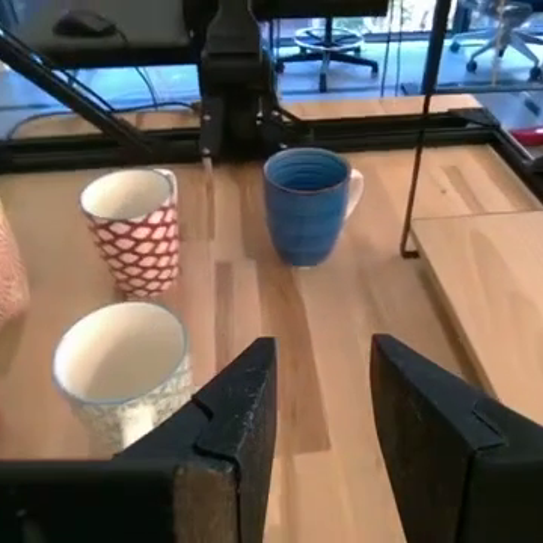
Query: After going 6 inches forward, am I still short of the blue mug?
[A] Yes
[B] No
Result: A
